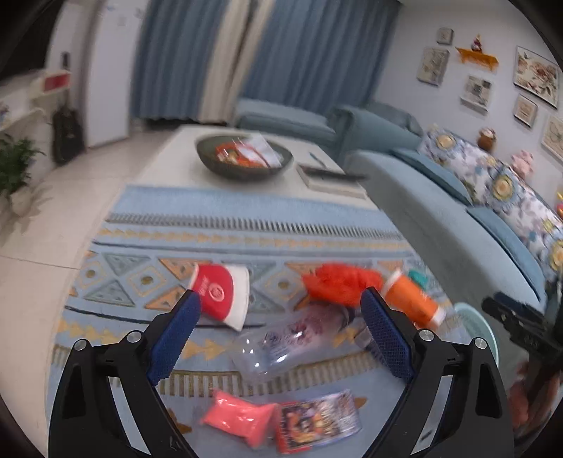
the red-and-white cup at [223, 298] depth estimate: 25 cm
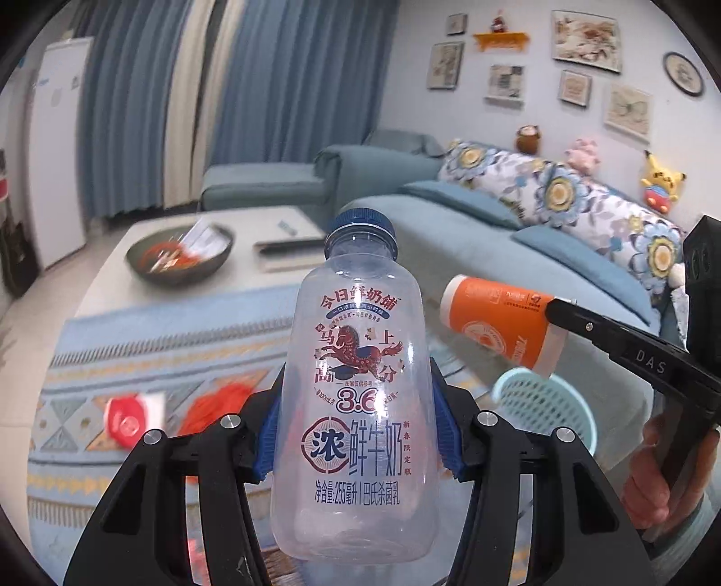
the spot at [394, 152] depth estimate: 146 cm
